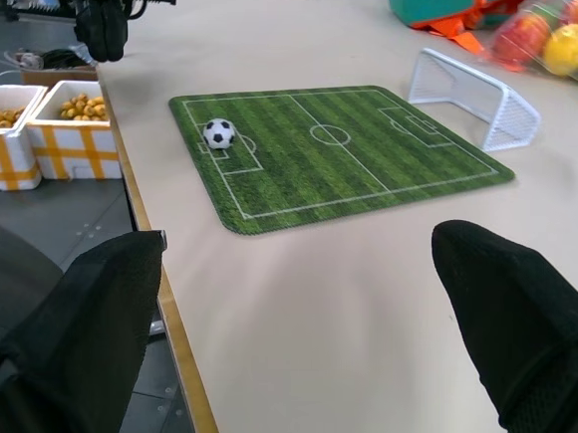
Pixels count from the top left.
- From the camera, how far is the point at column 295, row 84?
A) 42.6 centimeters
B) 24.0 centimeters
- A)
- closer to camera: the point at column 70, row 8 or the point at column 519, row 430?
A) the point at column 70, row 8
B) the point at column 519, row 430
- B)
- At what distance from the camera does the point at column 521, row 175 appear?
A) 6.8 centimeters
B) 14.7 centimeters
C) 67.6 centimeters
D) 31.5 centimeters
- D)
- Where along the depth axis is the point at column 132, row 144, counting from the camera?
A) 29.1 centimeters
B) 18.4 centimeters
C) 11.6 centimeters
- A)
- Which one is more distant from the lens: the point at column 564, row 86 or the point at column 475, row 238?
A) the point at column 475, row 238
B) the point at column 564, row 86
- B)
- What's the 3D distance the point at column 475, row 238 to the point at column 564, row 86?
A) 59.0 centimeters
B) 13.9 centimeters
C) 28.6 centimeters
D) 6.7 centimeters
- A)
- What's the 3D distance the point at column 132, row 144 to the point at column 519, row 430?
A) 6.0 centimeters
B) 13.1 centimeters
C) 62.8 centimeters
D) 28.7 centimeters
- D)
